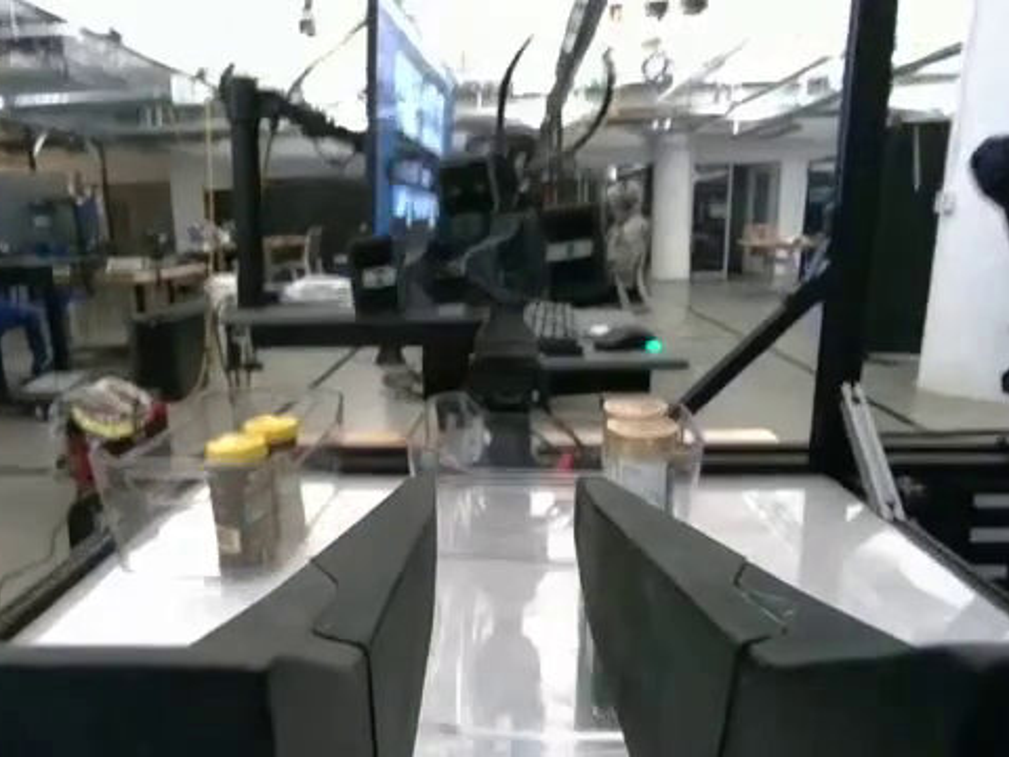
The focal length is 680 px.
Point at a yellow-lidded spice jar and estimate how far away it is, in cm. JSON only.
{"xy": [236, 451], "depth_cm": 57.4}
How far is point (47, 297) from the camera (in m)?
4.16
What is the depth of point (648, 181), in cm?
472.8
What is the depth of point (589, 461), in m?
0.78
